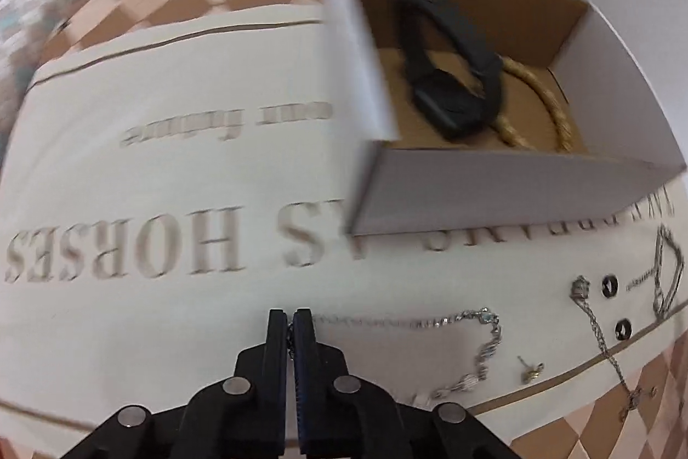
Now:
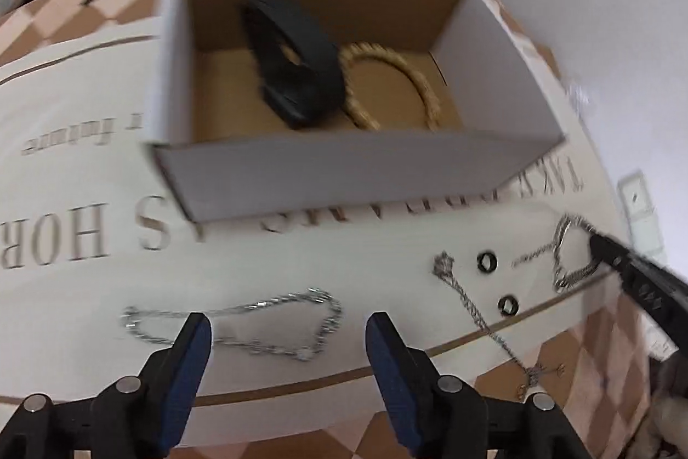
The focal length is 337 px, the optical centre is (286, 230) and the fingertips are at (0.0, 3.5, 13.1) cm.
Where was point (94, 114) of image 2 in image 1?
[214, 104]
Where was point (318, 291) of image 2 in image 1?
[488, 312]
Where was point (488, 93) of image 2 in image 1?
[612, 116]
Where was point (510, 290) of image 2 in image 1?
[625, 315]
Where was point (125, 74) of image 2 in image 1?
[246, 63]
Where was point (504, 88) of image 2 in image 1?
[629, 113]
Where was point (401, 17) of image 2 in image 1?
[531, 31]
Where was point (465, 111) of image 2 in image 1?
[587, 133]
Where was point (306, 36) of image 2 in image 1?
[472, 41]
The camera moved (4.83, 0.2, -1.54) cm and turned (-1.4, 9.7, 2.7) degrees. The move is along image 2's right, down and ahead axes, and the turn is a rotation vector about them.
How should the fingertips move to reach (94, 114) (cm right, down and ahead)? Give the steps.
In image 1: (214, 104)
Lens distortion: too large to triangulate
Estimated depth: about 17.3 cm
Right of the camera: about -11.7 cm
Down from the camera: about -7.1 cm
From the fingertips = (right, down, depth) - fingertips = (-11.7, -7.1, 17.3) - (0.0, 3.5, 13.1) = (-11.7, -10.6, 4.2) cm
Between the fingers? no
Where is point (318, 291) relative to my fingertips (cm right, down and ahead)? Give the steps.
In image 1: (488, 312)
Lens distortion: too large to triangulate
Estimated depth: about 15.7 cm
Right of the camera = (x - centre x) * depth / focal length = (318 - 286) * 15.7 / 337 = 1.5 cm
Down from the camera = (y - centre y) * depth / focal length = (291 - 230) * 15.7 / 337 = 2.8 cm
From the fingertips = (right, down, depth) - fingertips = (1.5, 2.8, 15.7) - (0.0, 3.5, 13.1) = (1.5, -0.7, 2.6) cm
Between the fingers? no
